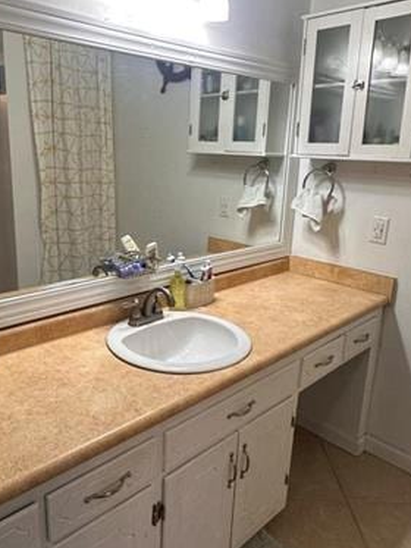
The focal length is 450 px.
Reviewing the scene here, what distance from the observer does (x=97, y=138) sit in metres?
1.53

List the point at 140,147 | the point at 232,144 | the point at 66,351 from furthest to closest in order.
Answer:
the point at 232,144, the point at 140,147, the point at 66,351

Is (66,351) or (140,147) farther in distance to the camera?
(140,147)

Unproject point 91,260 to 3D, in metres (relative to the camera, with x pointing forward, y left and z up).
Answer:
(1.56, 0.40, 0.05)

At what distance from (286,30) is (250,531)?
1.99 meters

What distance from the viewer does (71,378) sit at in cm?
120

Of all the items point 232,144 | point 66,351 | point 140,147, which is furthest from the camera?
point 232,144

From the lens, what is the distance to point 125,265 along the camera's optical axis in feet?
5.21

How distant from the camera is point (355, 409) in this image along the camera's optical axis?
222 centimetres

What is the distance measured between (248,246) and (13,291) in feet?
3.76

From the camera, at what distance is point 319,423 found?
2376mm

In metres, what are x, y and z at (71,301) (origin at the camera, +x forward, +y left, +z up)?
(1.48, 0.45, -0.09)

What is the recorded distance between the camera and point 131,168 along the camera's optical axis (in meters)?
1.65

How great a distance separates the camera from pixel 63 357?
1.31 meters

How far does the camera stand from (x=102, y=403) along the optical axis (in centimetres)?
109

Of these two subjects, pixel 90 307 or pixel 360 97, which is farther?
pixel 360 97

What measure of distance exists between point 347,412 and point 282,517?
616 millimetres

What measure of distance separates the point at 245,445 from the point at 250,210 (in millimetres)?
1098

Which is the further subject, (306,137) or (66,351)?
(306,137)

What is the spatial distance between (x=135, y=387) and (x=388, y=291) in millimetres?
1330

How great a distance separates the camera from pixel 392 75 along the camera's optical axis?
176 cm

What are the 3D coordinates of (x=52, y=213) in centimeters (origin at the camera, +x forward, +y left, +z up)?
(145, 51, 20)

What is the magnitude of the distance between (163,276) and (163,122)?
595mm
